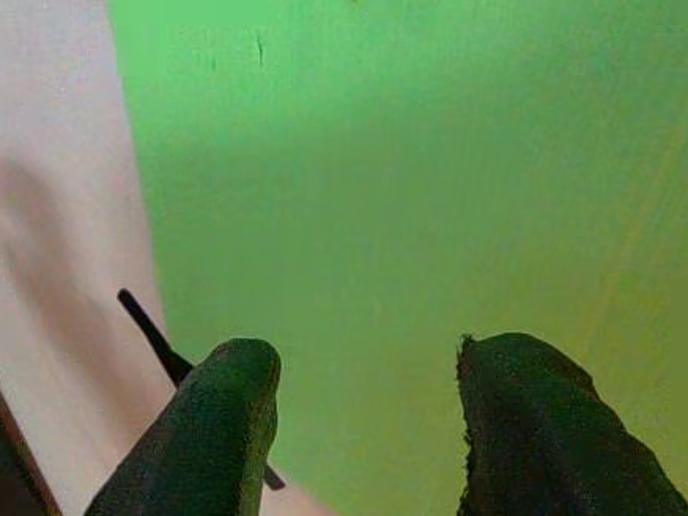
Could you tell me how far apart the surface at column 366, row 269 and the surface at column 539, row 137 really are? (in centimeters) Around 7 cm, point to point.
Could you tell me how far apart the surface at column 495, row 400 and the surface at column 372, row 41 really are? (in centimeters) Around 9 cm, point to point.
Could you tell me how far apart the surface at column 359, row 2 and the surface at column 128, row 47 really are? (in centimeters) Around 9 cm, point to point.
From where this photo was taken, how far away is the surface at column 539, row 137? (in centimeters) Approximately 13 cm.
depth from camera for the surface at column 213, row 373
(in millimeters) The depth is 81 mm.
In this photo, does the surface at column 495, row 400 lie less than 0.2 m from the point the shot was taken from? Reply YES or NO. YES
